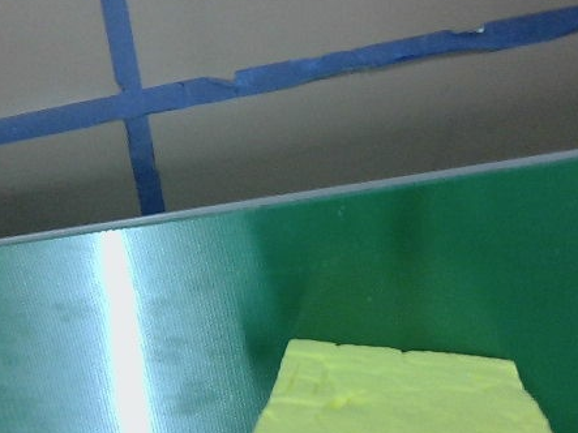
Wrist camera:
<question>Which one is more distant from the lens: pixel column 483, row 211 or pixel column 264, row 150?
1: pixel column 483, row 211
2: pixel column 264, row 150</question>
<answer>2</answer>
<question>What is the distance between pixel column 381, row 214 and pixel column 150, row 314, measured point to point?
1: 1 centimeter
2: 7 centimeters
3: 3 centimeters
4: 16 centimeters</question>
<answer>2</answer>
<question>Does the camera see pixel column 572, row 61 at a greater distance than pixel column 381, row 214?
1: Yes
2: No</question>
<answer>1</answer>
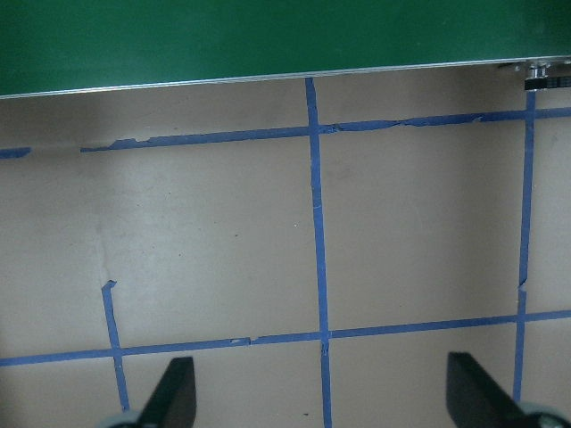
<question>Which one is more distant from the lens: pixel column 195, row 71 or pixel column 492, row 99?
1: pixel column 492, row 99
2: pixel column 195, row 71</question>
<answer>1</answer>
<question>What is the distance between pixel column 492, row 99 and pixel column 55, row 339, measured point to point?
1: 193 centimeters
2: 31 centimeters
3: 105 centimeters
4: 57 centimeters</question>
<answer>4</answer>
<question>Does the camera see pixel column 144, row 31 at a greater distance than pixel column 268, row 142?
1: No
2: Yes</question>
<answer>1</answer>
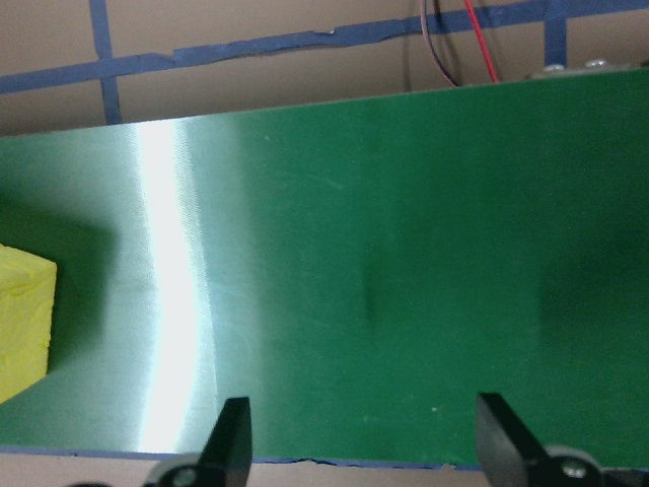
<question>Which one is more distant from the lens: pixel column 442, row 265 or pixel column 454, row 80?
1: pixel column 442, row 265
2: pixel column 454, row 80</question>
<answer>2</answer>
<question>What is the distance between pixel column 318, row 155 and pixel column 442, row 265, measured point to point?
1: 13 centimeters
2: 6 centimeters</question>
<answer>2</answer>
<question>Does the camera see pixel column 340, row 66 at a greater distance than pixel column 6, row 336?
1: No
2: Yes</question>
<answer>2</answer>
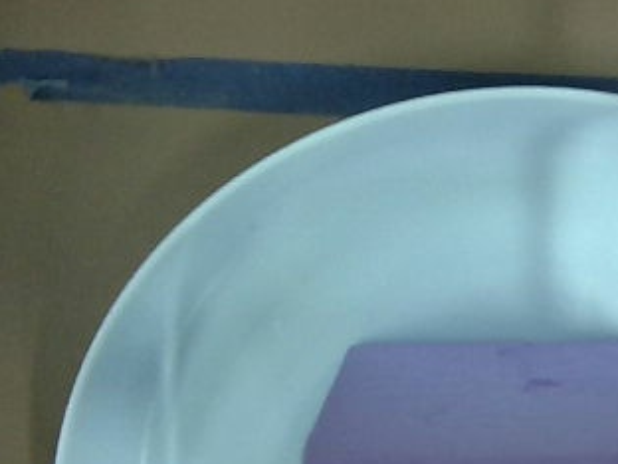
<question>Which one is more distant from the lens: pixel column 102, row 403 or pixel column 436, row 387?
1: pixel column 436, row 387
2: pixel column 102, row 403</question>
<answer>2</answer>
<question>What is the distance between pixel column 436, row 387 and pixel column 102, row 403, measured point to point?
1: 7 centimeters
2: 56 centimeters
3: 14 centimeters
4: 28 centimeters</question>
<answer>1</answer>
